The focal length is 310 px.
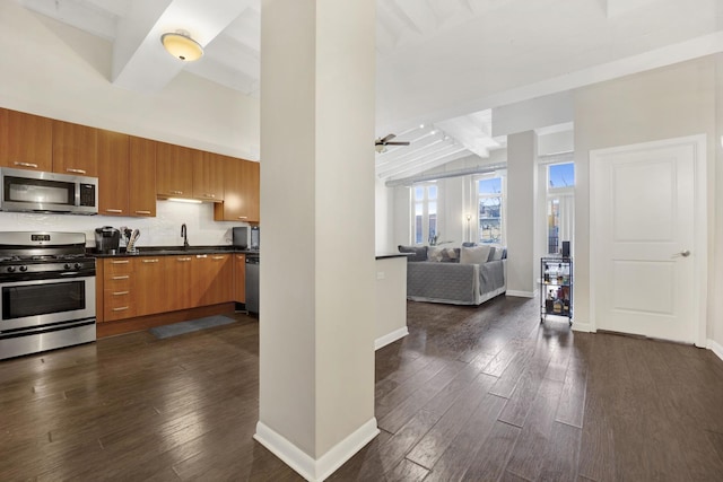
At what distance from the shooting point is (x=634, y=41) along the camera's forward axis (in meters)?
2.80

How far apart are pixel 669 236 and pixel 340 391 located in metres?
3.88

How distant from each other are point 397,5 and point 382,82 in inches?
40.0

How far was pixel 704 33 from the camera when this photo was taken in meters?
2.69

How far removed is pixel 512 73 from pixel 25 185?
503cm

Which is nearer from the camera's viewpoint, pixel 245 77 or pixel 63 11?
pixel 63 11

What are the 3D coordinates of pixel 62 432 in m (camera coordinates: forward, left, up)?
(1.76, 1.67, -1.07)

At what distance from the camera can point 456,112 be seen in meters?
4.14

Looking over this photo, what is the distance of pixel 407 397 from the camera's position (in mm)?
2164

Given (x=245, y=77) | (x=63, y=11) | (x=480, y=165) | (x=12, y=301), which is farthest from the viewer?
(x=480, y=165)

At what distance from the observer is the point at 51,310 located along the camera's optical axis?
10.0 ft

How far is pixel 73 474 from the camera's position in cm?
145

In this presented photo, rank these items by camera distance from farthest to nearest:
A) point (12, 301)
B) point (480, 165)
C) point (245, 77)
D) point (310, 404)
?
point (480, 165)
point (245, 77)
point (12, 301)
point (310, 404)

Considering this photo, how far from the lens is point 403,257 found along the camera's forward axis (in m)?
3.56

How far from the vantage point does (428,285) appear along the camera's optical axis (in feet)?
17.7

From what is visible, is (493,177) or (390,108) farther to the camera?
(493,177)

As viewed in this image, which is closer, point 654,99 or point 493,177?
point 654,99

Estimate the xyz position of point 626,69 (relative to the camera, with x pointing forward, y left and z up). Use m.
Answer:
(3.16, -2.66, 1.72)

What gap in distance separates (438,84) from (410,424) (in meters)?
3.47

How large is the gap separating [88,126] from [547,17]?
4.66 meters

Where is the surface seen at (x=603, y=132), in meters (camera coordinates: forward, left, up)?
(3.63, -2.80, 1.25)

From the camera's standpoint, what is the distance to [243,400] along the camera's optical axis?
213 centimetres

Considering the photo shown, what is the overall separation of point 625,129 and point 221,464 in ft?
15.6
